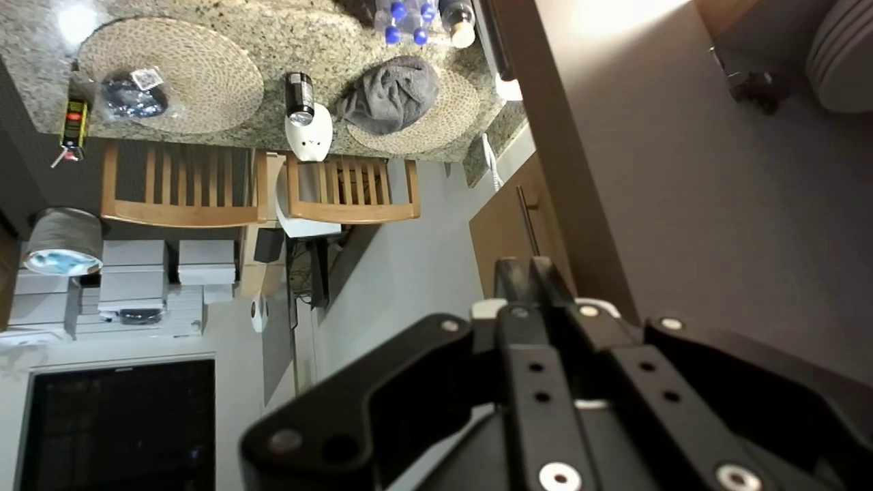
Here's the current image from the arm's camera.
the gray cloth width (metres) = 0.18
